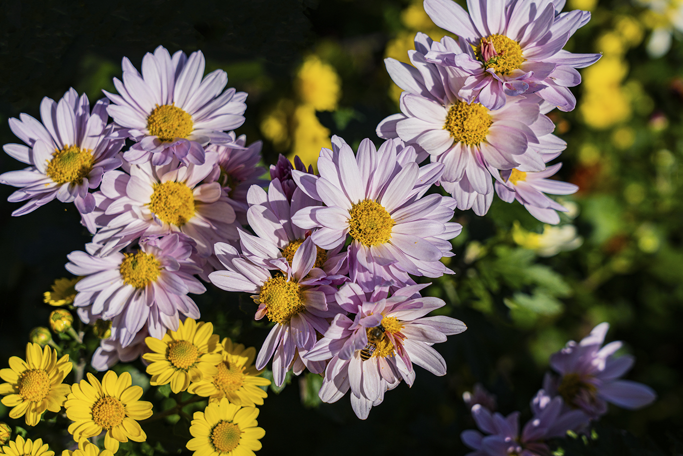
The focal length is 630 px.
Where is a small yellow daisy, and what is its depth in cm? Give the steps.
Pixel: (234, 378)
Edge pixels: (193, 394), (255, 368)
Size in pixels = sqrt((255 - 193)^2 + (394 - 368)^2) = 67 px
Real size: about 2.3 cm
Depth = focal length * real size / size in pixels = 630 * 2.3 / 67 = 21.6 cm
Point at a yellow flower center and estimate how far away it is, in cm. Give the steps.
Pixel: (70, 164)
Edge pixels: (46, 173), (92, 156)
Size in pixels = sqrt((92 - 46)^2 + (173 - 156)^2) = 49 px
Real size: about 1.7 cm
Depth = focal length * real size / size in pixels = 630 * 1.7 / 49 = 21.9 cm
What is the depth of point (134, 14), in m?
0.248
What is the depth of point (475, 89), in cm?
20.8
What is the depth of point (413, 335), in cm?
20.6
